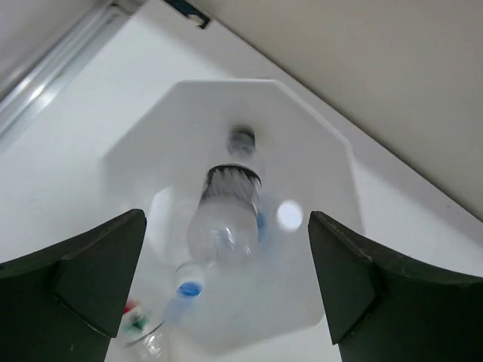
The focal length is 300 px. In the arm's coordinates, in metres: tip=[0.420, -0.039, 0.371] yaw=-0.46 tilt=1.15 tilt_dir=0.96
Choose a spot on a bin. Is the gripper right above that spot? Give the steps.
Bin: pixel (321, 124)
Spot straight below the gripper: (162, 243)
Error right in the picture ≈ 0.109 m
Error up in the picture ≈ 0.098 m
Picture right, in the arm's axes = (cos(yaw), sin(yaw)) = (cos(-0.46), sin(-0.46)) = (0.896, -0.444)
Picture up, in the arm's axes = (-sin(yaw), cos(yaw)) = (0.444, 0.896)
Move = error right · picture right + error up · picture up = 0.109 · (0.896, -0.444) + 0.098 · (0.444, 0.896) = (0.141, 0.039) m
Goal = tip + move = (0.420, -0.039) + (0.141, 0.039) = (0.561, 0.000) m
Distance to move = √(0.141² + 0.039²) = 0.146 m
Lined up (within 0.02 m)? 0.146 ≥ 0.02, so no
